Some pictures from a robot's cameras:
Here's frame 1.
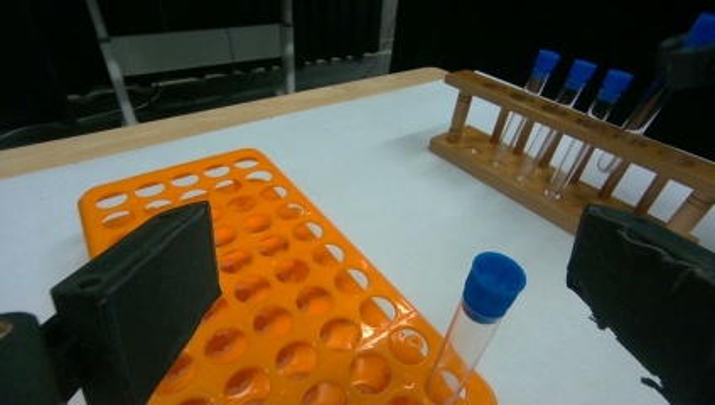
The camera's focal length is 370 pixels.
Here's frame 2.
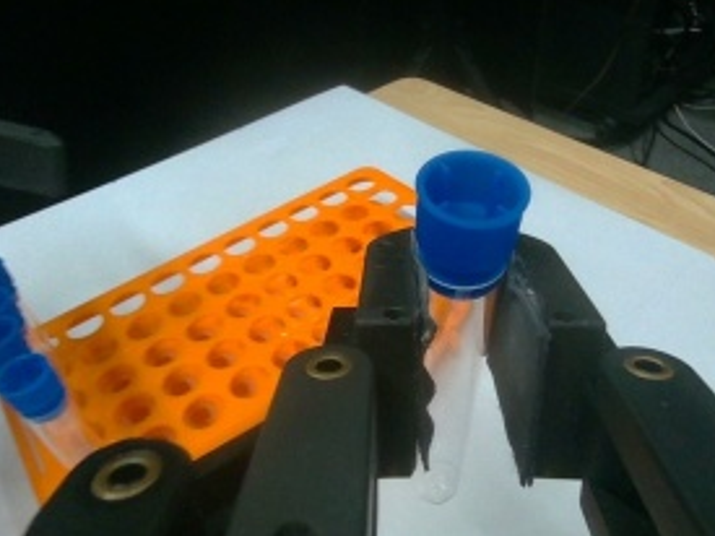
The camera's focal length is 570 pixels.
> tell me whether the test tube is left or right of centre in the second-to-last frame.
Right
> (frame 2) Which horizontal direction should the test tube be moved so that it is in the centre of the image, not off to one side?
Right
